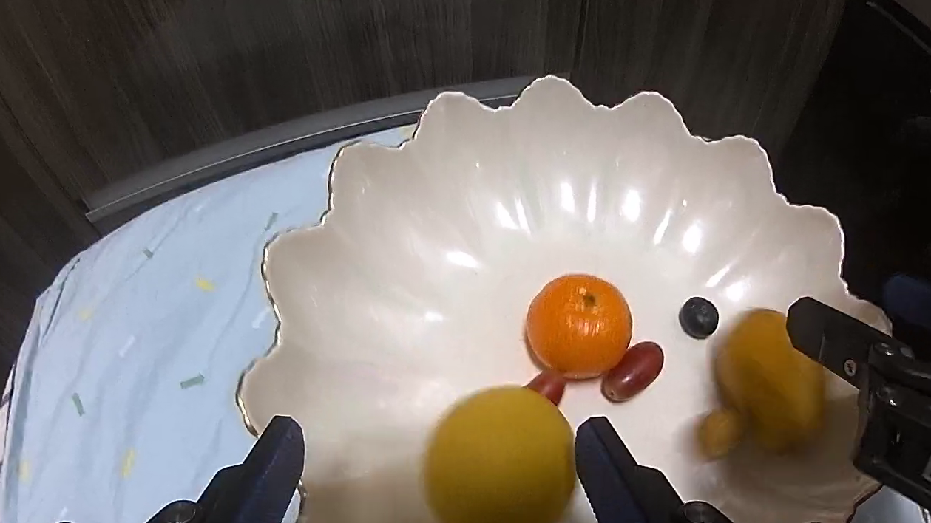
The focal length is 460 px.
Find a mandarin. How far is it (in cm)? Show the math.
Location: (577, 320)
Edges: (578, 274), (578, 379)
Size in pixels = 379 - 274 = 105 px
True size: about 4.5 cm
Depth = focal length * true size / size in pixels = 460 * 4.5 / 105 = 19.7 cm
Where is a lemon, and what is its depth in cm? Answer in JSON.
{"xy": [770, 384], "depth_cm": 15.4}
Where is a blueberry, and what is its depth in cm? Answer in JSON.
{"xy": [696, 318], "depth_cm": 20.3}
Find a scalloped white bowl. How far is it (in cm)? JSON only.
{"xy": [401, 301], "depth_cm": 22.0}
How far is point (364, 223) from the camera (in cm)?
20.9
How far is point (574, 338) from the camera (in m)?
0.181
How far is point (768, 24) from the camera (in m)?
0.389
